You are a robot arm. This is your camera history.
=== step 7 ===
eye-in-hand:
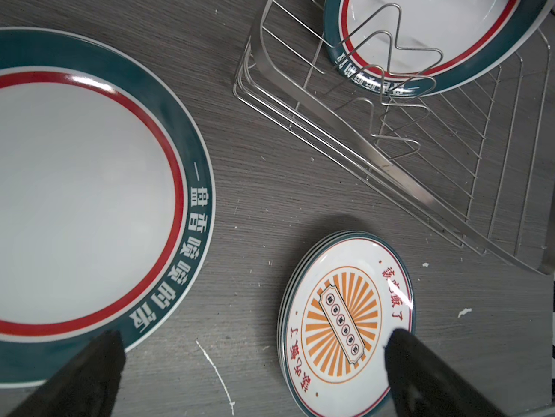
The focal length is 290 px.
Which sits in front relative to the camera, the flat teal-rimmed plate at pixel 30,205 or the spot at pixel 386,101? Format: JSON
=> {"estimate": "flat teal-rimmed plate at pixel 30,205"}
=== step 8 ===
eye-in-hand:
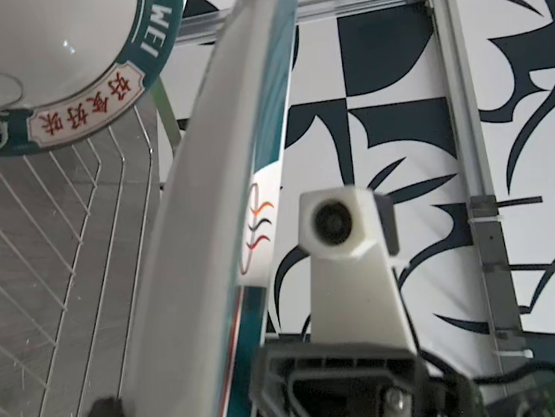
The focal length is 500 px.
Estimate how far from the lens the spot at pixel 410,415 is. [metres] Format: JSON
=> {"estimate_m": 0.222}
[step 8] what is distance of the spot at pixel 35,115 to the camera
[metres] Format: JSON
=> {"estimate_m": 0.260}
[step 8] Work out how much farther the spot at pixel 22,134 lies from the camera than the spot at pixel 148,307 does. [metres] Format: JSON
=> {"estimate_m": 0.187}
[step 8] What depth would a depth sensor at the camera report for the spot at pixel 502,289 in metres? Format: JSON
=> {"estimate_m": 0.774}
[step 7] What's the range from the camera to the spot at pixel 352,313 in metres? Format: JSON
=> {"estimate_m": 0.330}
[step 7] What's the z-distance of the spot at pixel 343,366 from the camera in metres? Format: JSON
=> {"estimate_m": 0.325}
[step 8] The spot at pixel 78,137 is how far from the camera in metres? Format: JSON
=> {"estimate_m": 0.280}
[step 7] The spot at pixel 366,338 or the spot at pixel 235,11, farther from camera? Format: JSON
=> {"estimate": "spot at pixel 366,338"}
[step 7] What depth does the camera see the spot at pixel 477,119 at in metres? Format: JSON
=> {"estimate_m": 0.481}
